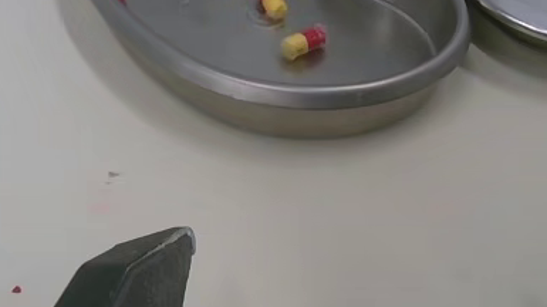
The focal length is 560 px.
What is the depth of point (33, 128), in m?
0.18
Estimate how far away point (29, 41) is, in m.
0.20
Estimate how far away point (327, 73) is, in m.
0.21
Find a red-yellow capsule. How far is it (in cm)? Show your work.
Position in the image: (300, 43)
Opposite edges: (281, 52), (325, 32)
Span in the image = √((325 - 281)² + (52 - 32)²) = 48 px
Physical span ≈ 1.8 cm
Depth = focal length × physical span / span in the image = 560 × 1.8 / 48 = 21.0 cm
